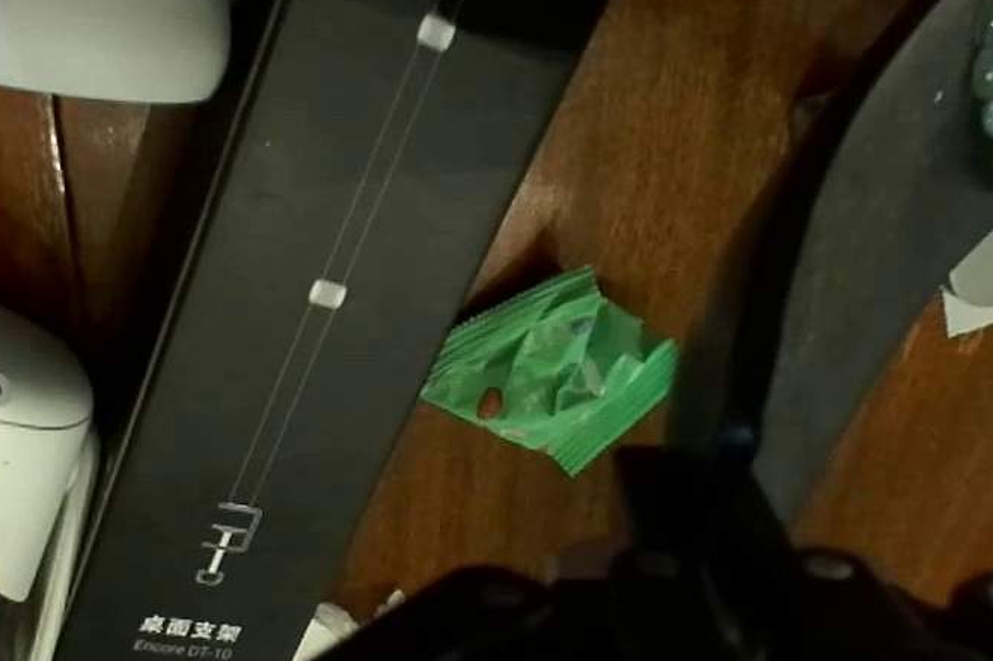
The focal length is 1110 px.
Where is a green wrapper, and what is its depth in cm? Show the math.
Location: (555, 366)
Edge pixels: (497, 433), (612, 303)
Apparent size = sqrt((612 - 497)**2 + (433 - 303)**2) = 174 px
Physical size ~ 6.8 cm
Distance from the camera = focal length * physical size / apparent size = 1110 * 6.8 / 174 = 43.4 cm
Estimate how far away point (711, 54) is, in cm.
40.2
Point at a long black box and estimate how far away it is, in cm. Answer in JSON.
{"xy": [427, 9], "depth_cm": 30.3}
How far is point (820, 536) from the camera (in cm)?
56.3
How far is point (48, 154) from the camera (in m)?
0.361
